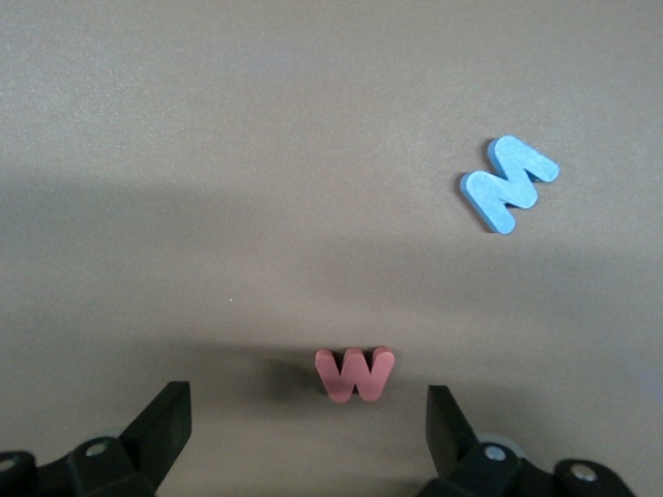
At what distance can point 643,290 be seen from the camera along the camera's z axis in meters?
0.197

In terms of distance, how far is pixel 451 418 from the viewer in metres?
0.123

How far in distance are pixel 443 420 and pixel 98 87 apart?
0.181 meters

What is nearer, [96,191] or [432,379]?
[96,191]

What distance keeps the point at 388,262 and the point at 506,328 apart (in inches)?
2.65

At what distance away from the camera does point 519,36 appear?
172mm

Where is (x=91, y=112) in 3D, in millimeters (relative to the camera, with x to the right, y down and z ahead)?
(-100, -58, 163)

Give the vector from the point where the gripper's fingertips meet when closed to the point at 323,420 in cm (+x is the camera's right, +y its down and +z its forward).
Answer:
(0.5, 1.9, 3.0)

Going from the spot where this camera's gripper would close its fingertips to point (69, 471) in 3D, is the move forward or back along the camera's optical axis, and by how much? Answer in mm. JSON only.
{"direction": "back", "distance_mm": 68}

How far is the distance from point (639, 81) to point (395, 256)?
0.135m

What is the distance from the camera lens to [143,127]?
16.6cm

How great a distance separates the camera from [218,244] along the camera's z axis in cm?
17.6

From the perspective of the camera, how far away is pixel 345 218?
0.587 ft

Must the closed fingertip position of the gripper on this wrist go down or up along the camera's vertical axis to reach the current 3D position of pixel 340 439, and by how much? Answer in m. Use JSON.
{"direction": "down", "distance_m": 0.029}

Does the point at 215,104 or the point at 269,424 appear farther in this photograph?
the point at 269,424

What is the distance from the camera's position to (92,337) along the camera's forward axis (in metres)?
0.178

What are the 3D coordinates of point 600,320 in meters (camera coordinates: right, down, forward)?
(0.132, 0.033, 0.197)

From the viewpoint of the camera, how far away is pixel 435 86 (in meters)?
0.173

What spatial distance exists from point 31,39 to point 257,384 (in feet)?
0.560

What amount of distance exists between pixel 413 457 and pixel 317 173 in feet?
0.485

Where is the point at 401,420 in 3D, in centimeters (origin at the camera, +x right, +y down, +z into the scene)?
(3.3, 8.3, 19.7)

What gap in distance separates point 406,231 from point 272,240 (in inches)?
2.37

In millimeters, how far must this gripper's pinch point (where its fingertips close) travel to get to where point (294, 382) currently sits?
27

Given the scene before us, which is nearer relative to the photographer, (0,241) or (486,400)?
(0,241)

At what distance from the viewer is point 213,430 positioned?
0.624ft
